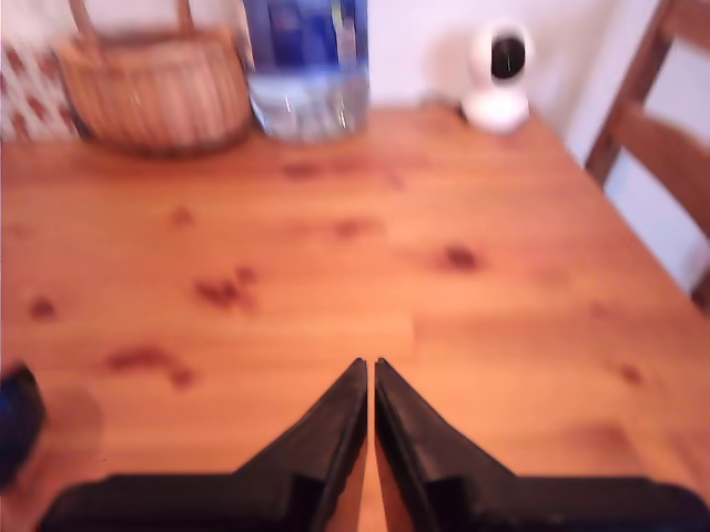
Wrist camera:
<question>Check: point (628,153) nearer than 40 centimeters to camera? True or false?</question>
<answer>False.</answer>
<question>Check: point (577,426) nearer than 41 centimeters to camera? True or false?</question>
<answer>True.</answer>
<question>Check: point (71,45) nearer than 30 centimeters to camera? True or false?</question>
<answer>False.</answer>
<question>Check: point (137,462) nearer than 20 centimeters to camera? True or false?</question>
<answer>False.</answer>
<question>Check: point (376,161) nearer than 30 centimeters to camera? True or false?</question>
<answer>False.</answer>
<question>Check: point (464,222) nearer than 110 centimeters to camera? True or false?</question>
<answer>True.</answer>
